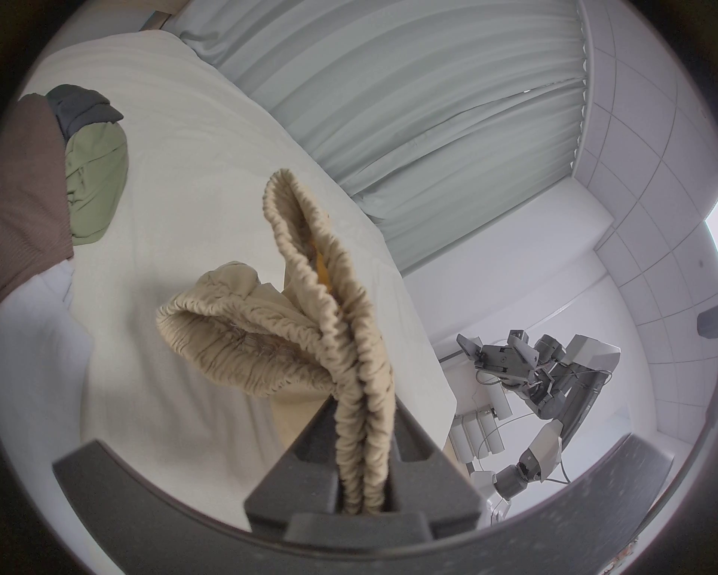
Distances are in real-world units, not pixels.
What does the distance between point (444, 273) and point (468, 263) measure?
293 millimetres

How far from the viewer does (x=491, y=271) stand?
1.89 metres

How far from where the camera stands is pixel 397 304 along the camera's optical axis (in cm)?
86.6

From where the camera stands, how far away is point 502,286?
1842 millimetres

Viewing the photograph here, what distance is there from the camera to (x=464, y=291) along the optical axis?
201.2cm

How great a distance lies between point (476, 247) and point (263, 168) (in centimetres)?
222.1

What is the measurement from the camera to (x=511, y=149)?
43.70 inches

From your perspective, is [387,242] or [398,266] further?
[398,266]

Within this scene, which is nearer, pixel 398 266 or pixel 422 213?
pixel 422 213

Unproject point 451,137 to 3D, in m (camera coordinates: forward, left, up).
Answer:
(0.993, -0.601, 0.982)

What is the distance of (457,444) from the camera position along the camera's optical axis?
1796mm

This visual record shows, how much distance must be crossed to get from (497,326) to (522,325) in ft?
1.18

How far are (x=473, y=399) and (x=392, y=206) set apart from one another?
2.51 meters

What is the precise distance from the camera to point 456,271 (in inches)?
81.03

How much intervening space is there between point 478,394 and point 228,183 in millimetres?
2974

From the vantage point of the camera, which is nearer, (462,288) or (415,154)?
(415,154)

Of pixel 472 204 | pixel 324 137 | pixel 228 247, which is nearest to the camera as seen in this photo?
pixel 228 247

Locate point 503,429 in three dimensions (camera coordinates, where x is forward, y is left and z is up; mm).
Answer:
(1646, -1732, -1692)

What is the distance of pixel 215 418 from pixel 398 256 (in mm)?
2029

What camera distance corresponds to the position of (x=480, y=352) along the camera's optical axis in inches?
12.42

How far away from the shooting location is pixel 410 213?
5.098ft

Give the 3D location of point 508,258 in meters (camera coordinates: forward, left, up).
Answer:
(1.810, -1.652, 0.326)

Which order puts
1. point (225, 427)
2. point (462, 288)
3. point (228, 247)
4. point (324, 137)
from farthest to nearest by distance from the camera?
1. point (462, 288)
2. point (324, 137)
3. point (228, 247)
4. point (225, 427)
